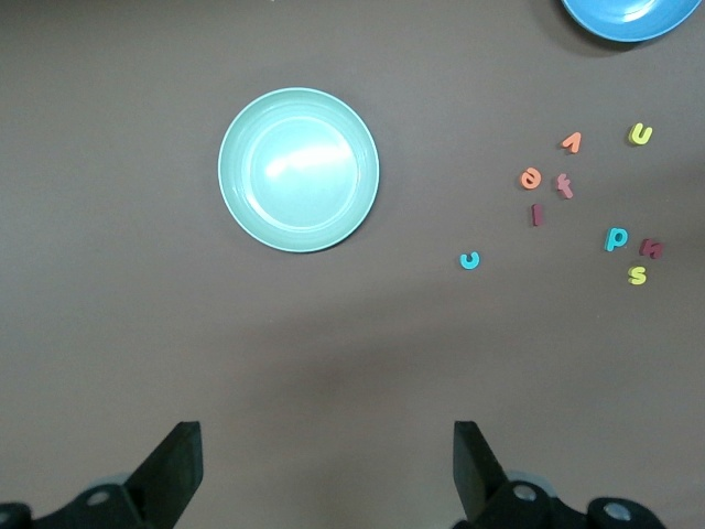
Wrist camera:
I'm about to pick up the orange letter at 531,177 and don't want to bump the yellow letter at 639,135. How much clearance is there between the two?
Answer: Approximately 12.6 cm.
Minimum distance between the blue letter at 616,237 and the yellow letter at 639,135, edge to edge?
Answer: Approximately 10.9 cm.
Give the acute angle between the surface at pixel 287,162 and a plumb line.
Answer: Approximately 89 deg.
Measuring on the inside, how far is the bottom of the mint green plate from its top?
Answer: Approximately 1.9 cm.
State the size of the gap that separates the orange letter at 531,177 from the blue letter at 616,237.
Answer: Approximately 11.7 cm.
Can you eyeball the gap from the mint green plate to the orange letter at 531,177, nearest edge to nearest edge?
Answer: Approximately 18.8 cm.
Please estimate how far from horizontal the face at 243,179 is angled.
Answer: Approximately 22 deg.
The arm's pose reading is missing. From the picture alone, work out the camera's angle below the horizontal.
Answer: Approximately 83 deg.
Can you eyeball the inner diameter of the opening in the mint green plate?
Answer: Approximately 18.6 cm.
